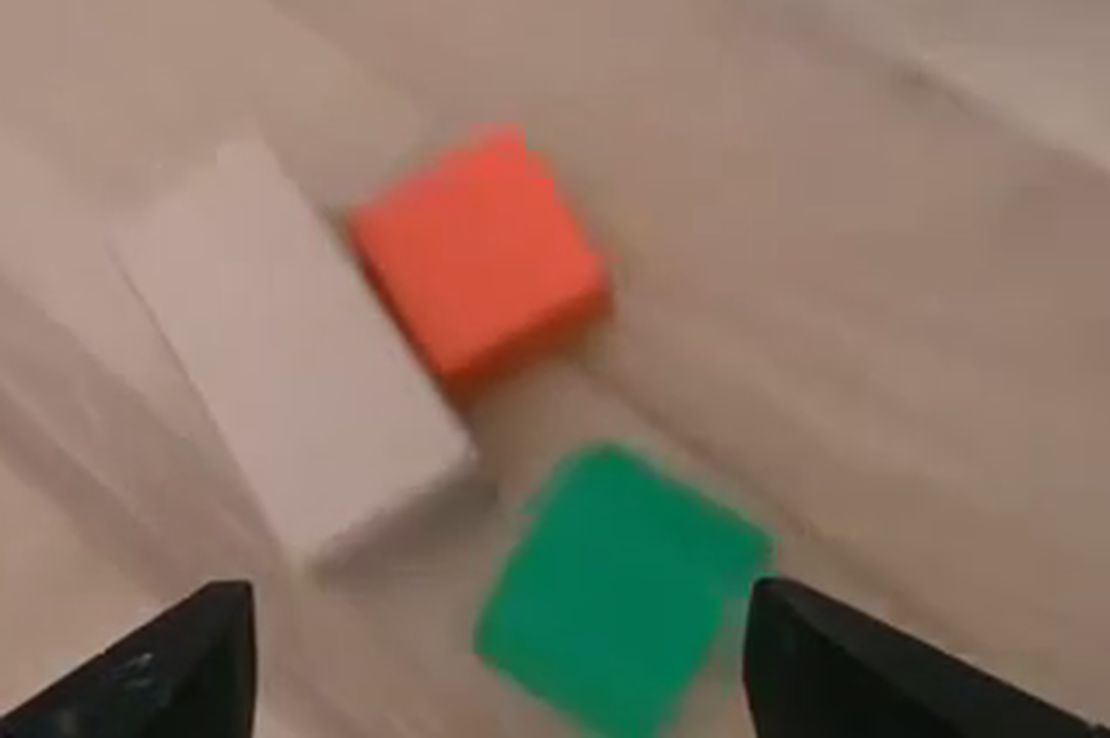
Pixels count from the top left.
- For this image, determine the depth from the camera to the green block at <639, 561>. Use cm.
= 14.5
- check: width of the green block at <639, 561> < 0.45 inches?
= No
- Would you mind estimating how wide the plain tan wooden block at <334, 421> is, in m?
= 0.027
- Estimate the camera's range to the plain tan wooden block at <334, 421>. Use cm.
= 14.9
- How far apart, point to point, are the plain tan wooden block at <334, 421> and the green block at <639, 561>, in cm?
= 4.3
